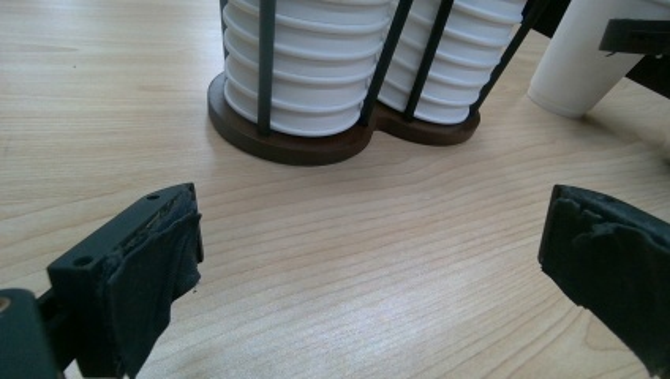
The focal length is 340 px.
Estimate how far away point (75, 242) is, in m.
0.131
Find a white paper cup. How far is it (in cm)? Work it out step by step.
Pixel: (577, 75)
Endpoints: (560, 23), (626, 70)
Apparent span = √((626 − 560)² + (70 − 23)²) = 81 px
Actual span ≈ 7.0 cm
Distance = focal length × actual span ÷ apparent span = 340 × 7.0 ÷ 81 = 29.4 cm
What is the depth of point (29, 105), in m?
0.183
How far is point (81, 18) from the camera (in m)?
0.273
